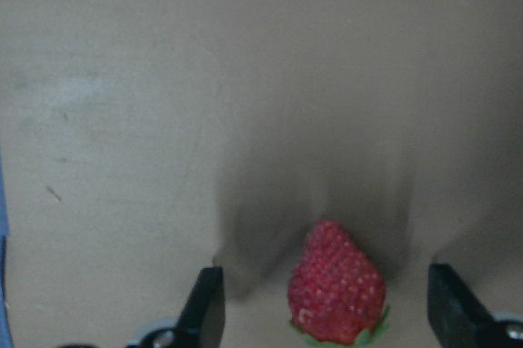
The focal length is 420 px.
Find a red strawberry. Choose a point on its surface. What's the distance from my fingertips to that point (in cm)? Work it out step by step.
Where the fingertips would meet: at (324, 283), depth ≈ 16.0 cm
Red strawberry: at (336, 293), depth ≈ 12.1 cm
Ahead = object depth - fingertip depth = 12.1 - 16.0 = -3.9 cm
Right of the fingertips ≈ 0.1 cm
Down from the fingertips ≈ -1.1 cm
Straight-line distance = √(ahead² + right² + down²) = √((-3.9)² + 0.1² + (-1.1)²) = 4.1 cm
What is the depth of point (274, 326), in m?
0.155
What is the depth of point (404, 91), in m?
0.130
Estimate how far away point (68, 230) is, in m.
0.145
